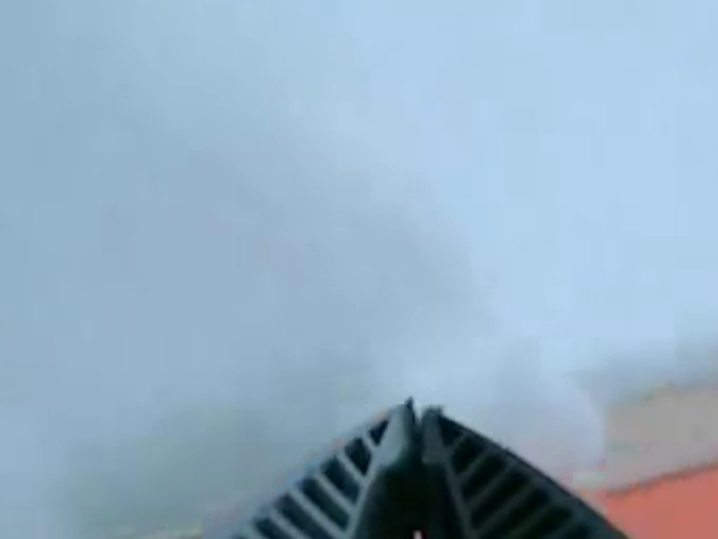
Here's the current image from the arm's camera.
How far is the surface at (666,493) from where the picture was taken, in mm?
about 144 millimetres
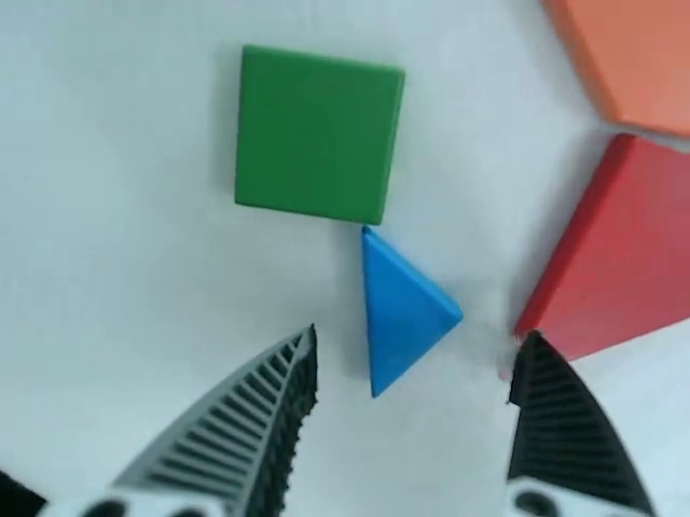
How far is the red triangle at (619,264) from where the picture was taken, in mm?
about 116 millimetres
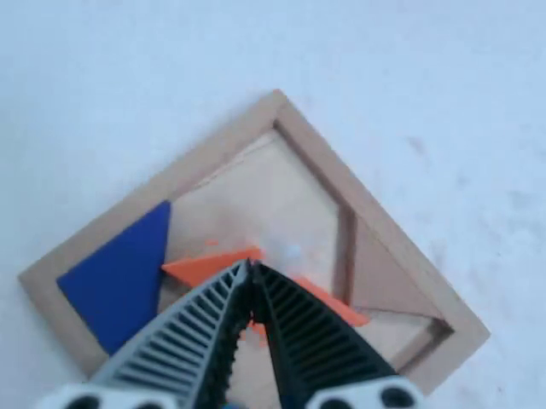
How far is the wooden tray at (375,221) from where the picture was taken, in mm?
about 152 millimetres
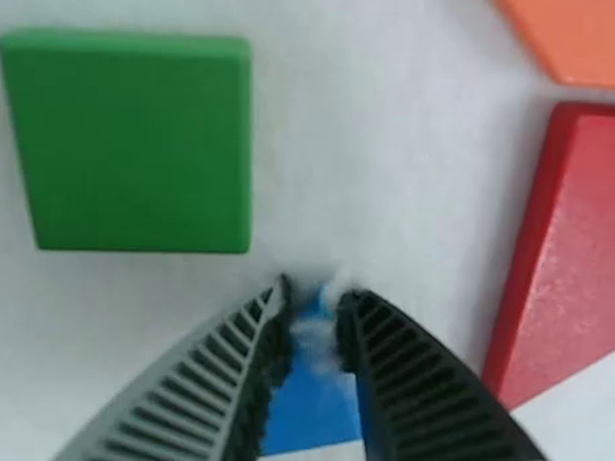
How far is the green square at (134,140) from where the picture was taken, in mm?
about 99 millimetres
